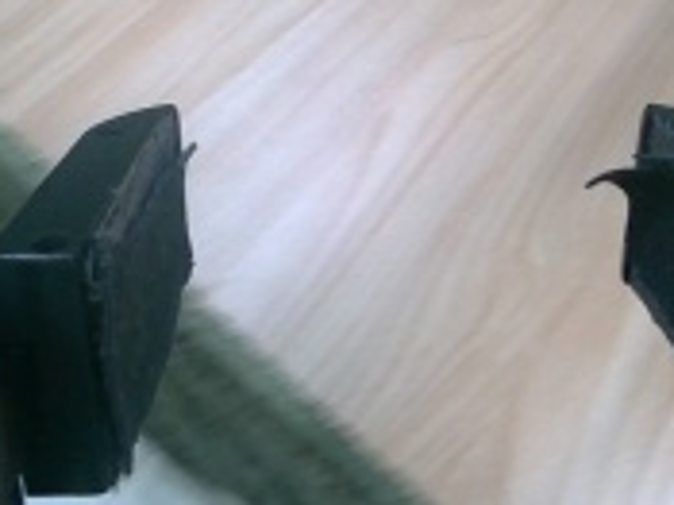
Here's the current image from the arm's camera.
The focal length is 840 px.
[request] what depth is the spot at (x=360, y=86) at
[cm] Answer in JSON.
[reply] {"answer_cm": 31.7}
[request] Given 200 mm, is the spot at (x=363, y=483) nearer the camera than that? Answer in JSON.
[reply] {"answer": true}
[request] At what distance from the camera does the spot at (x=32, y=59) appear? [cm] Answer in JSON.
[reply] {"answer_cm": 31.7}
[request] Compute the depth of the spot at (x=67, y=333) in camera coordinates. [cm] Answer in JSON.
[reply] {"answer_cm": 7.7}
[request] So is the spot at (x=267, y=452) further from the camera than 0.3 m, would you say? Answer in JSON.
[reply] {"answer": false}
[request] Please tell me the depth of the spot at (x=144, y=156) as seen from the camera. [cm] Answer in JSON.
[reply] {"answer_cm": 9.4}
